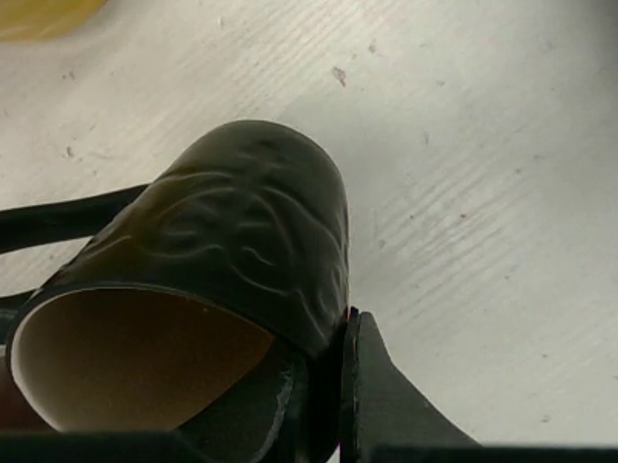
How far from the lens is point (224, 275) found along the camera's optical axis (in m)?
0.117

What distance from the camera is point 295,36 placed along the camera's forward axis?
0.700 ft

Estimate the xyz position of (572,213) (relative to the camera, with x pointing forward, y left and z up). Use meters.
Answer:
(0.218, -0.099, 0.007)

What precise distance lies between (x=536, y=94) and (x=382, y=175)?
0.205 feet

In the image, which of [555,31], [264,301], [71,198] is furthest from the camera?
[71,198]

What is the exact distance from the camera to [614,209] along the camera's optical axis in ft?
0.712

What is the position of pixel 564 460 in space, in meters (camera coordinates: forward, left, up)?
(0.032, -0.014, -0.013)

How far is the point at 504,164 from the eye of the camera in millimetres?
217

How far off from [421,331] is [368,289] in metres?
0.027

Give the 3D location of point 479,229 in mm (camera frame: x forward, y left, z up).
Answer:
(222, -64, 1)

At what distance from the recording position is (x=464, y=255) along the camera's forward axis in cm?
22.5

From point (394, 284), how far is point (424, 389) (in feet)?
0.450

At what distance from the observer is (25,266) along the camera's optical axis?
0.238m

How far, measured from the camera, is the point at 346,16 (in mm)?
211

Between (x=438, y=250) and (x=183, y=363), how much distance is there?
0.110 m

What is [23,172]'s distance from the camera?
23.0 centimetres

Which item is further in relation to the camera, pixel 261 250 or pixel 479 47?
pixel 479 47

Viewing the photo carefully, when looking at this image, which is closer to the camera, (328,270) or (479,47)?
(328,270)

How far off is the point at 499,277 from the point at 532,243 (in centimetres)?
1.8

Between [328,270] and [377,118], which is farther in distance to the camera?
[377,118]

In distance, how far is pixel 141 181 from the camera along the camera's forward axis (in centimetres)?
22.8

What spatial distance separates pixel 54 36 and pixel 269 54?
72 millimetres

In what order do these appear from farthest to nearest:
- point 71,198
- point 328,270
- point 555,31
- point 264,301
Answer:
point 71,198 → point 555,31 → point 328,270 → point 264,301
